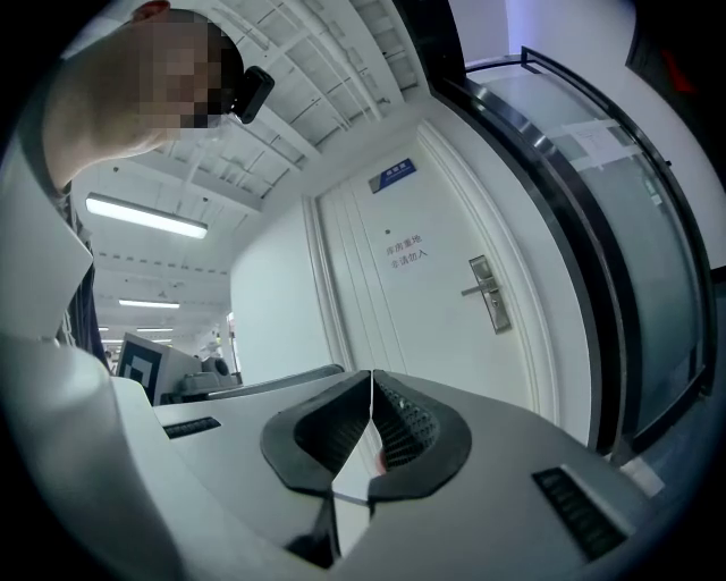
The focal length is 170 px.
Question: Checking: how far is the spot at pixel (355, 129) from my camera right now in cm?
Answer: Maybe 110.7 cm.

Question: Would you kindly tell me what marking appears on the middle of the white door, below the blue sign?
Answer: There are two lines of Chinese characters on the door.

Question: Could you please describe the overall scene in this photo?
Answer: This is a wide, fisheye view of an indoor space, with a pale gripper and its dark jaws in the foreground. Behind it are a closed white door with a metal handle and, to the right, a dark-framed panel of frosted-looking glass. A person with a blurred face leans in at the upper left, beneath a white ceiling with exposed beams and long strip lights.

Question: Camera-wise, the spot at pixel (351, 278) or the lock plate at (488, 296), which is closer?
Answer: The lock plate at (488, 296) is closer to the camera.

